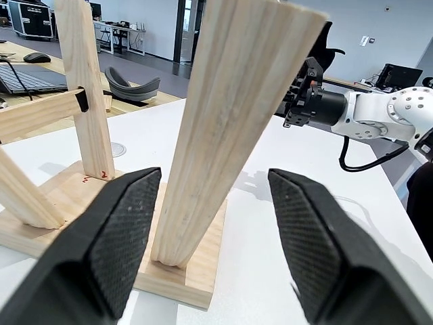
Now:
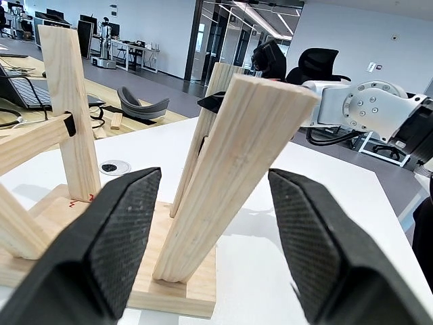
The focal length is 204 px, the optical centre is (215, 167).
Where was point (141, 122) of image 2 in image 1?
[132, 103]
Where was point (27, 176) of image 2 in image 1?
[18, 161]
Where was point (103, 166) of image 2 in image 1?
hidden
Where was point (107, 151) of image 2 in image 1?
hidden
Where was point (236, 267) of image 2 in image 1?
[238, 239]
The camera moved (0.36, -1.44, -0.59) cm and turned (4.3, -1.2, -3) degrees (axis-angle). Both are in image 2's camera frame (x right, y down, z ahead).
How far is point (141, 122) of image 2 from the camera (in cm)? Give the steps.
In image 1: (132, 103)
Lens distortion: small
Corrected for the turn = (132, 103) rotated by (-4.3, 1.2, 3) degrees = (142, 116)
Disparity in y = 116 − 122 = -6 px, too small to triangulate
Depth ≈ 67.5 cm
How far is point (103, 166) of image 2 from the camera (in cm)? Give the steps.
In image 1: hidden, so can't triangulate
Depth ≈ 39.1 cm
